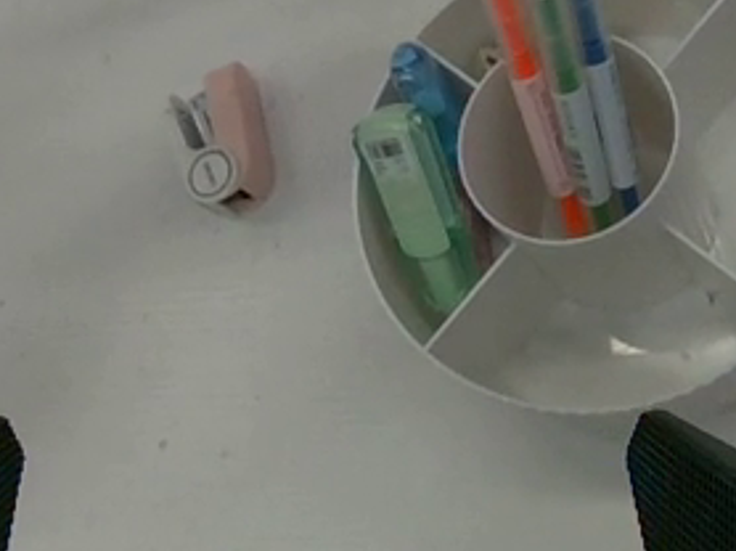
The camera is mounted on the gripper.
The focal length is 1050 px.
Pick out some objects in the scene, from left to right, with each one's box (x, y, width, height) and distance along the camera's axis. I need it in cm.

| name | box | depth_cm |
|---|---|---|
| pink stapler | [169, 64, 106, 148] | 44.6 |
| light green highlighter | [352, 103, 127, 212] | 32.2 |
| blue highlighter | [389, 42, 77, 130] | 32.5 |

